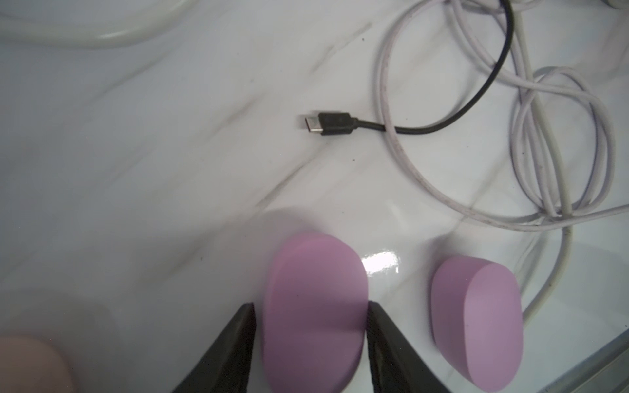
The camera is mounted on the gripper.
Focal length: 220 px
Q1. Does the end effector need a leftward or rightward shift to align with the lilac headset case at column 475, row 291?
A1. right

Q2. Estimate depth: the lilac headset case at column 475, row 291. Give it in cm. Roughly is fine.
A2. 11

